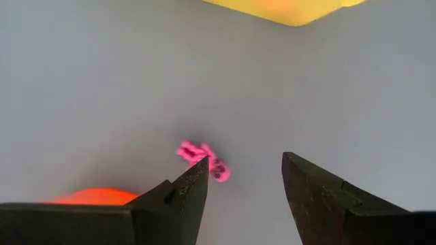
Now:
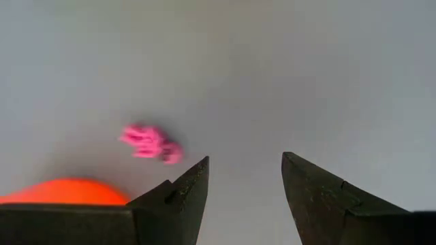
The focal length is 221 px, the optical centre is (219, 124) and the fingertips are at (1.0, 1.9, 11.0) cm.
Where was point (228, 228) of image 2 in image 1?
out of view
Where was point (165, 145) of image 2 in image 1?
[218, 164]
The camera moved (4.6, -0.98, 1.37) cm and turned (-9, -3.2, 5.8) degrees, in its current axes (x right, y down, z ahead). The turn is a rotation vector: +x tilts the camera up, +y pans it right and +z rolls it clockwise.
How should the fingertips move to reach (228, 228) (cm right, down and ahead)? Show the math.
Same point in image 1: out of view, so can't triangulate
Depth by eye ~ 15.4 cm
Right of the camera = (x - centre x) * depth / focal length = (228 - 219) * 15.4 / 221 = 0.6 cm
Down from the camera = (y - centre y) * depth / focal length = (228 - 124) * 15.4 / 221 = 7.2 cm
Offset = (right, down, depth) - fingertips = (0.6, 7.2, 15.4) - (1.0, 1.9, 11.0) = (-0.4, 5.3, 4.4) cm
If I closed now, would that point be between the fingertips? no
